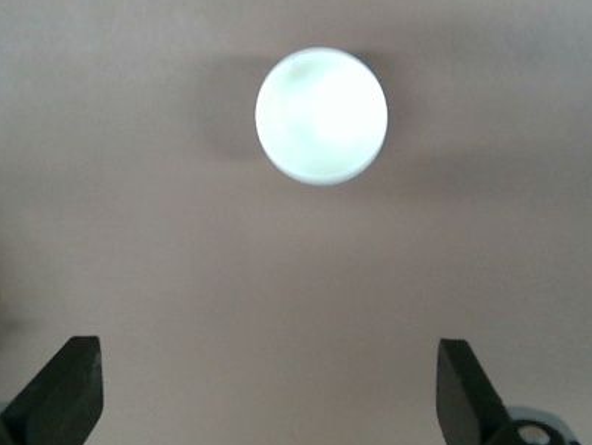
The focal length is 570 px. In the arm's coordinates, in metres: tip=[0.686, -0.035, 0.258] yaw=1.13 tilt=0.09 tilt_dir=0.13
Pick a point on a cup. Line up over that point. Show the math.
Cup: pixel (323, 117)
Where the gripper would land: (274, 180)
Gap right in the picture: about 0.032 m
Gap up in the picture: about 0.054 m
Picture right, in the arm's axes = (cos(yaw), sin(yaw)) = (cos(1.13), sin(1.13)) = (0.427, 0.904)
Picture up, in the arm's axes = (-sin(yaw), cos(yaw)) = (-0.904, 0.427)
Move = gap right * picture right + gap up * picture up = 0.032 * (0.427, 0.904) + 0.054 * (-0.904, 0.427) = (-0.035, 0.052) m
Target = tip + move = (0.686, -0.035) + (-0.035, 0.052) = (0.651, 0.017) m
Length of the move = sqrt((-0.035)^2 + 0.052^2) = 0.063 m
Lined up before the move (within 0.02 m)? 0.063 >= 0.02, so no
